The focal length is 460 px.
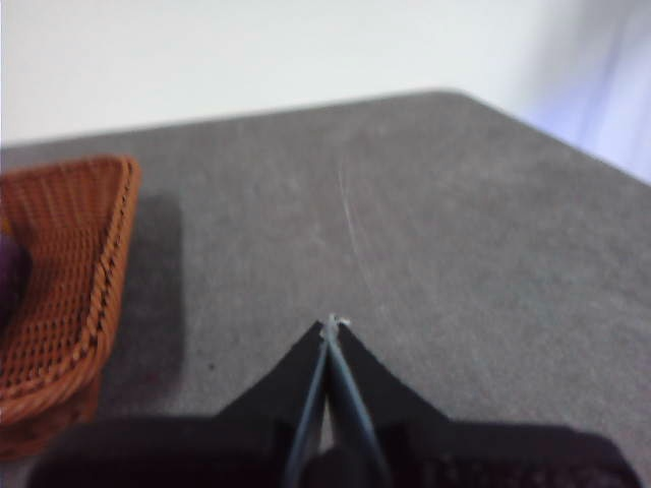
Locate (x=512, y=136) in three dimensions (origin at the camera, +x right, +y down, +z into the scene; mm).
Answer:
(232, -138, 600)

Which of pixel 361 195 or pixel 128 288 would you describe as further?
pixel 361 195

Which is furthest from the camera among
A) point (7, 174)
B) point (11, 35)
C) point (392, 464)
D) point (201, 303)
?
point (11, 35)

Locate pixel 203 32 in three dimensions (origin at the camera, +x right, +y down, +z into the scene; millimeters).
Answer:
(-181, -295, 645)

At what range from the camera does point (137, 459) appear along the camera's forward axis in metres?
0.052

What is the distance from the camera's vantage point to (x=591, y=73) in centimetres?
81.7

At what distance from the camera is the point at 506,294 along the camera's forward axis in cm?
33.6

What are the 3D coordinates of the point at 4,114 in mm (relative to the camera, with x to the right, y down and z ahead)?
(-462, -180, 644)

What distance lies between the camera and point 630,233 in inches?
15.55

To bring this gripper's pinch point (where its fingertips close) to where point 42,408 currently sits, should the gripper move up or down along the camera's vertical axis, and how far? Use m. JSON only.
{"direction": "down", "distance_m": 0.044}

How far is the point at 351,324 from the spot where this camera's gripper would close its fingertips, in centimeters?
19.6

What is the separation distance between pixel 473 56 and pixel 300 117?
0.998ft

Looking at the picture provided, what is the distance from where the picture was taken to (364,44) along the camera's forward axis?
70.8 cm

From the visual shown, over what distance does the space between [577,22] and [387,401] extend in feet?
2.861

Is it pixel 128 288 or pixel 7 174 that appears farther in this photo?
pixel 7 174

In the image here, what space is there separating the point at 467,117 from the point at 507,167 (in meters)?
0.189

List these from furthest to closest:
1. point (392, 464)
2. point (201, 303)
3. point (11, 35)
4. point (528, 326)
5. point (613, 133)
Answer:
point (613, 133) → point (11, 35) → point (201, 303) → point (528, 326) → point (392, 464)

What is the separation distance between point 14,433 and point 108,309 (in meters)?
0.072

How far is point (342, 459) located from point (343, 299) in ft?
0.802

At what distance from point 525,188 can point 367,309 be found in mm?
248

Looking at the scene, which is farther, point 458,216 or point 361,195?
point 361,195

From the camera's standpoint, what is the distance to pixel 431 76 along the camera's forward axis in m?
0.761

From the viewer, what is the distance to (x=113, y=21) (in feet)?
2.003

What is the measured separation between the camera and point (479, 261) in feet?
1.217

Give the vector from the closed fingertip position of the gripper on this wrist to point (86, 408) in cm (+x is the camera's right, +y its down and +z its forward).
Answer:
(-13.5, 6.1, 12.7)

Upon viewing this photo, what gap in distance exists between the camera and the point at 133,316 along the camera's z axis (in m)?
0.332

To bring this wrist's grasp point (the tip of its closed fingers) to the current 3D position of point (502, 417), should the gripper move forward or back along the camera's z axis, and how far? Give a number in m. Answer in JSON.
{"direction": "forward", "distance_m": 0.128}
